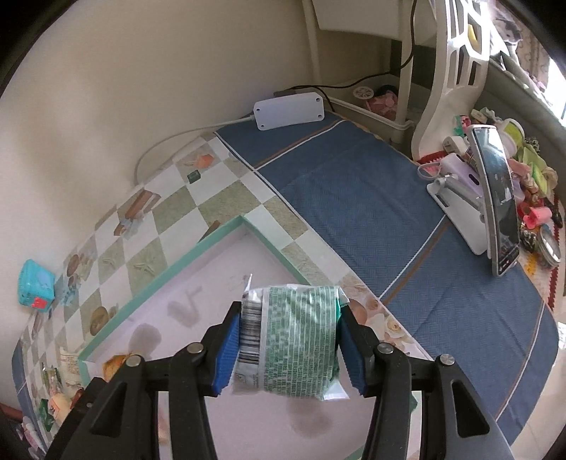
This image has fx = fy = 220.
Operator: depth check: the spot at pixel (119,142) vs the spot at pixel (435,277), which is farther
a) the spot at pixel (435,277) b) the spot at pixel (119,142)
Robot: b
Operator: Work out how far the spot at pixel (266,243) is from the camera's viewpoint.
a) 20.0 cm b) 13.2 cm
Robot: a
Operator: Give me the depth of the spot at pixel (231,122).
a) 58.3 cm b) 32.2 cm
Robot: b
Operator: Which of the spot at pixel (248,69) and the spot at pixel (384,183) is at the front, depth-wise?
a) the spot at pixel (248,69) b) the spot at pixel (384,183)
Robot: b
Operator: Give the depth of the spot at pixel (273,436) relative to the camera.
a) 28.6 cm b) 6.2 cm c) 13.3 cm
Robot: c
